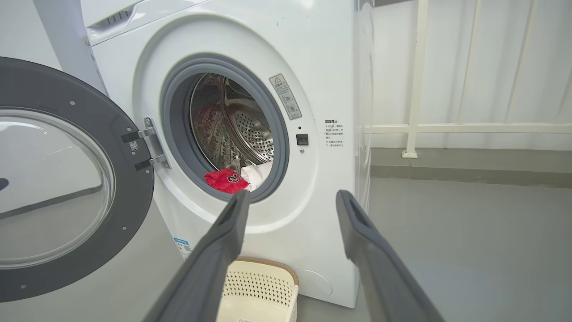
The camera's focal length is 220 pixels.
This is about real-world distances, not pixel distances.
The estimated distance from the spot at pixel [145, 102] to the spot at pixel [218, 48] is 24.8 centimeters.
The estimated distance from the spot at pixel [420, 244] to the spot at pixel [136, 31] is 93.4 centimeters.
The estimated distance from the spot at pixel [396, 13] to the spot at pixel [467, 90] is 45.6 centimeters.
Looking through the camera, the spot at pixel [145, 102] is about 49.8 centimeters away.
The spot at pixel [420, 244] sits 69.2 centimeters from the camera.
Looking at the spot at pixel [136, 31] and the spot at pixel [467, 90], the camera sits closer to the spot at pixel [136, 31].
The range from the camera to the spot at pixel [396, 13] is 89.1 centimeters.
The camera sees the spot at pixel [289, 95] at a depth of 36.6 centimeters.
